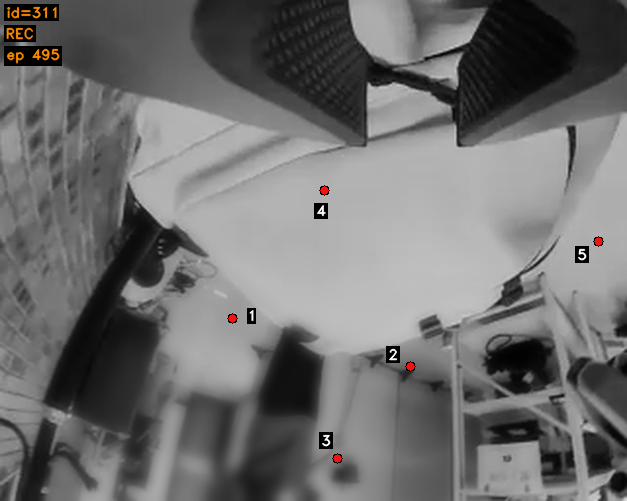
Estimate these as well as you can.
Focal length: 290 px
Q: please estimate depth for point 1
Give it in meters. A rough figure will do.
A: 2.3 metres
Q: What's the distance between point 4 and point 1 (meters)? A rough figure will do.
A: 2.3 metres
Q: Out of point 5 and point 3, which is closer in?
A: point 5
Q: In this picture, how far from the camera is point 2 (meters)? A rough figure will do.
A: 2.4 metres
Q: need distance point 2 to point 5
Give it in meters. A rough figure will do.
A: 1.9 metres
